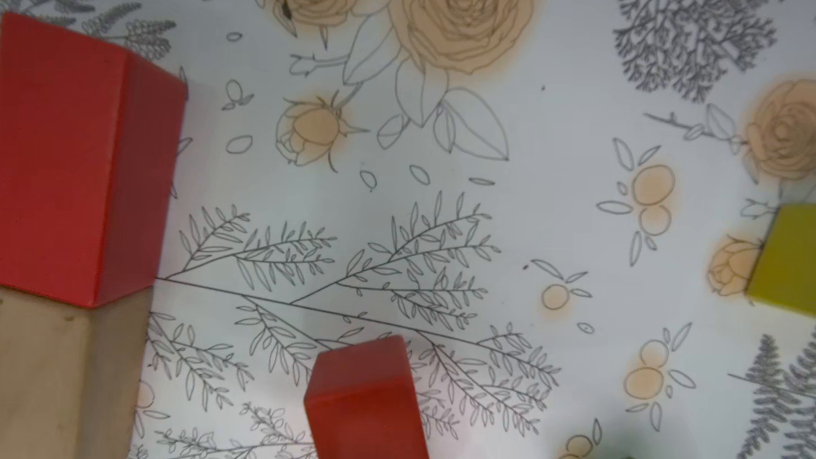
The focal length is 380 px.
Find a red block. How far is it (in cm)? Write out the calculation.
Pixel: (88, 107)
Edge pixels: (56, 299), (96, 40)
Apparent size = sqrt((96 - 56)^2 + (299 - 40)^2) = 262 px
True size ≈ 5.7 cm
Depth = focal length * true size / apparent size = 380 * 5.7 / 262 = 8.3 cm
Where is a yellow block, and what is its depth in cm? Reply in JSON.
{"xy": [806, 272], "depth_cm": 10.5}
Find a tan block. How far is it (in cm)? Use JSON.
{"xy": [54, 370], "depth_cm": 9.5}
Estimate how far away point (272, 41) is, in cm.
10.7
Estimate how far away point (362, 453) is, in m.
0.101
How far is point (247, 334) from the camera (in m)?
0.124
